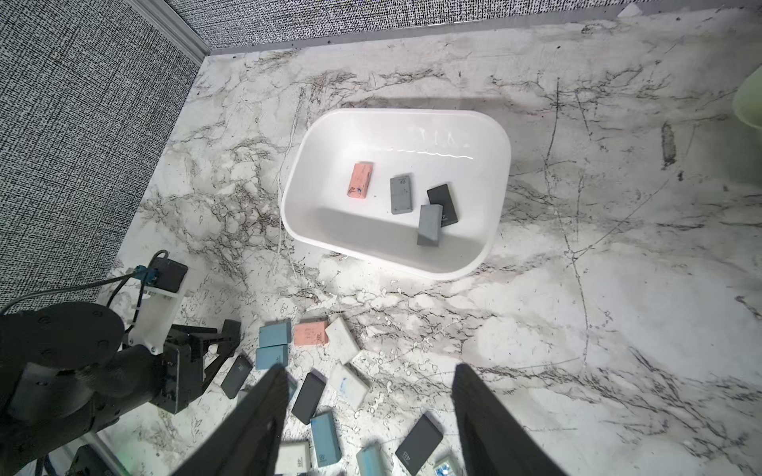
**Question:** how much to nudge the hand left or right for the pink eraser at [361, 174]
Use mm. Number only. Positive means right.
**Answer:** -17

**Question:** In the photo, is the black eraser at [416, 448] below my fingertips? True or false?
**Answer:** true

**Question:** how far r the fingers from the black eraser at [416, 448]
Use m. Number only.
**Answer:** 0.227

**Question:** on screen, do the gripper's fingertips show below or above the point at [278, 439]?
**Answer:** above

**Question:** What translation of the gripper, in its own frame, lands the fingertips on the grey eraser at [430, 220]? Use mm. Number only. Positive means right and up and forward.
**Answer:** (65, -40, 219)

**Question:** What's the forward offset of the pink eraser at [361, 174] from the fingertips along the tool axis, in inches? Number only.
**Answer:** 11.9

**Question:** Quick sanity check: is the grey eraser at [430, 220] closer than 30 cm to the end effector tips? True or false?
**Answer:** true

